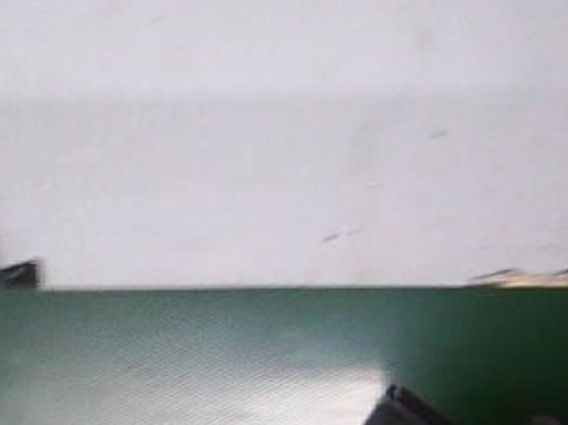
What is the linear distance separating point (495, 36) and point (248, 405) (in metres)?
0.156

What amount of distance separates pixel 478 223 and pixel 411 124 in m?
0.041

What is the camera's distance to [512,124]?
11.79 inches

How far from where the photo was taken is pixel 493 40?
30.8cm

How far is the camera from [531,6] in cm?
30.7

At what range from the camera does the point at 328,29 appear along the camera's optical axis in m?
0.320

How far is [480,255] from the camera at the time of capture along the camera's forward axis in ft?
0.957

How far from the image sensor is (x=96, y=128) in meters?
0.328

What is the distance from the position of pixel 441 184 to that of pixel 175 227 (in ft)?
0.296

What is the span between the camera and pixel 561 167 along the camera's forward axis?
0.293 meters

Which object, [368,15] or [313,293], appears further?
[368,15]

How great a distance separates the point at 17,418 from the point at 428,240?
13.5cm

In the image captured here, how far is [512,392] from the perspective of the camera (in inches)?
8.40

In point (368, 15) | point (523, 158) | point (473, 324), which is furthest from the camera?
point (368, 15)

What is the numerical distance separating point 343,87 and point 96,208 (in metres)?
0.094

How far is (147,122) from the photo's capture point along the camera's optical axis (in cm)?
32.5

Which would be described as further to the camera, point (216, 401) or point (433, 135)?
point (433, 135)

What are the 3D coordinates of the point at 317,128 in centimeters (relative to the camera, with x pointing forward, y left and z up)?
(31.3, -1.1, 2.8)

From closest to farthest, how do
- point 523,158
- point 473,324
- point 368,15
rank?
point 473,324, point 523,158, point 368,15

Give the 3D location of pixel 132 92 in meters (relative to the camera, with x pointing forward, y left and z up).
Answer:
(0.329, 0.052, 0.041)

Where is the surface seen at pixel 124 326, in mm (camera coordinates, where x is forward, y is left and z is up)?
(235, 40, -29)

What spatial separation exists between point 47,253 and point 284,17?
0.114 m

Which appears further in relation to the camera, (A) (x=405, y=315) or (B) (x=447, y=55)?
(B) (x=447, y=55)
